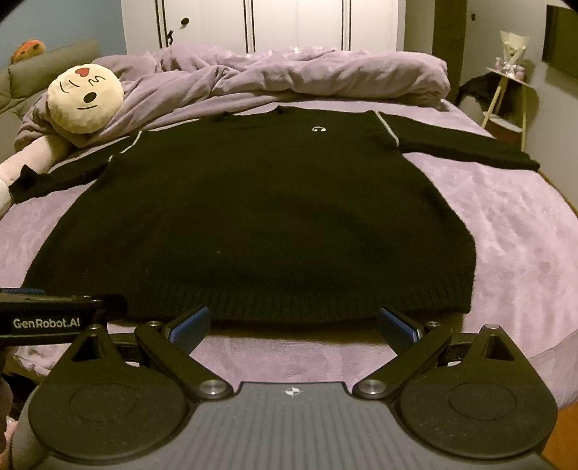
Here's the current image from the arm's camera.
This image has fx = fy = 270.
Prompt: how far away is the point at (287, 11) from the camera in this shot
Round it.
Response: Roughly 156 cm.

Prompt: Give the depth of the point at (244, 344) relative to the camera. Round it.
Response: Roughly 21 cm.

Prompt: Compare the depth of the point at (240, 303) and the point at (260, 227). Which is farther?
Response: The point at (260, 227).

